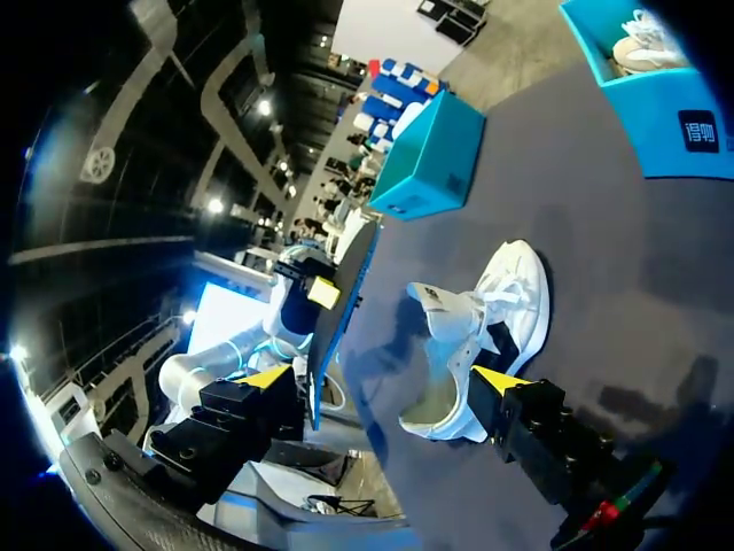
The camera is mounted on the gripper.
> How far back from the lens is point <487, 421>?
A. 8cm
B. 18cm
A. 8cm
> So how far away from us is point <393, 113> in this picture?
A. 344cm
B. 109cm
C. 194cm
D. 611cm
A. 344cm
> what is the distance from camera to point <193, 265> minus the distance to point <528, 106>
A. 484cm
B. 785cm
A. 484cm
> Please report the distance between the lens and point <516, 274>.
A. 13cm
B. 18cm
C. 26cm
C. 26cm
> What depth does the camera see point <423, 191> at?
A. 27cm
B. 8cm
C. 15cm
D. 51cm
D. 51cm
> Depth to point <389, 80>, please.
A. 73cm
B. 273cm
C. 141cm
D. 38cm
B. 273cm
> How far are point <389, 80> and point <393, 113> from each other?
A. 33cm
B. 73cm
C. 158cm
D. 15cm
B. 73cm
